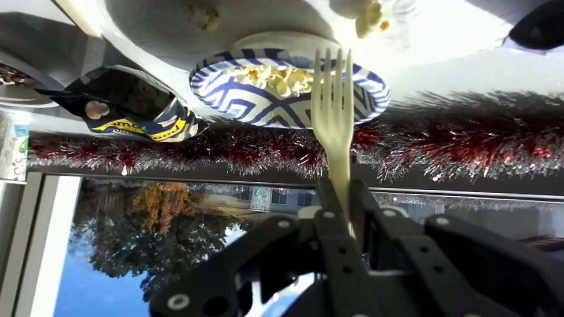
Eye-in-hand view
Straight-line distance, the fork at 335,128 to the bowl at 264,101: 13.6 centimeters.
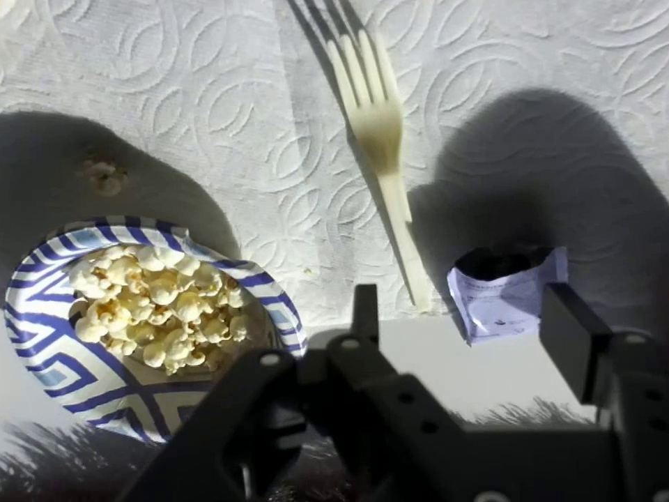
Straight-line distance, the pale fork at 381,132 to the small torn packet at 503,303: 9.9 centimeters.
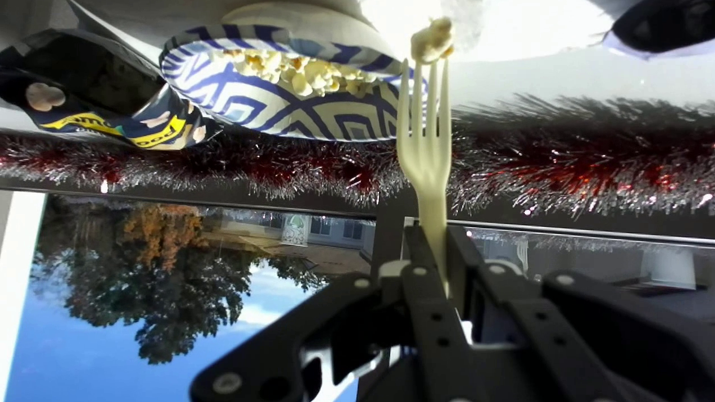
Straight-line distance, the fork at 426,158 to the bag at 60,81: 20.5 centimeters.
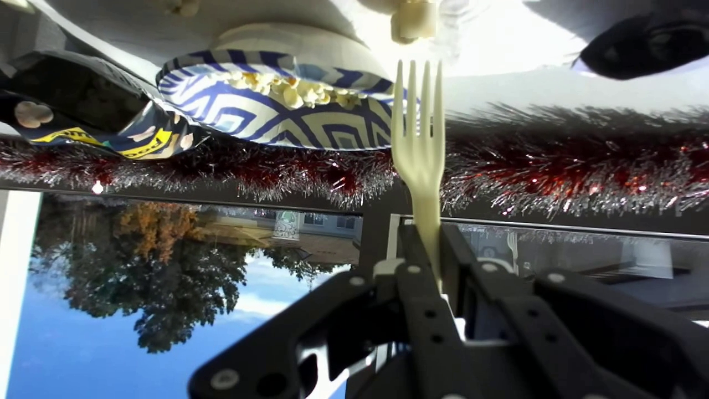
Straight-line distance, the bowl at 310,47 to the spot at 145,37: 12.0 centimeters.
